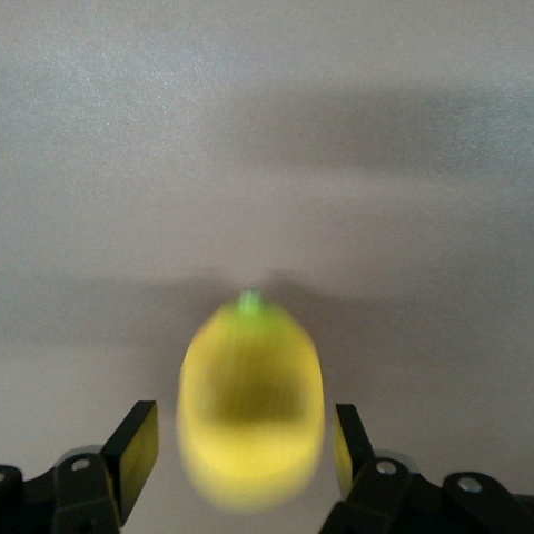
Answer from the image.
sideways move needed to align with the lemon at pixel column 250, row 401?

2 millimetres right

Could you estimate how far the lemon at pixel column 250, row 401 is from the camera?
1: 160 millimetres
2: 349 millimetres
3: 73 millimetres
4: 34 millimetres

1

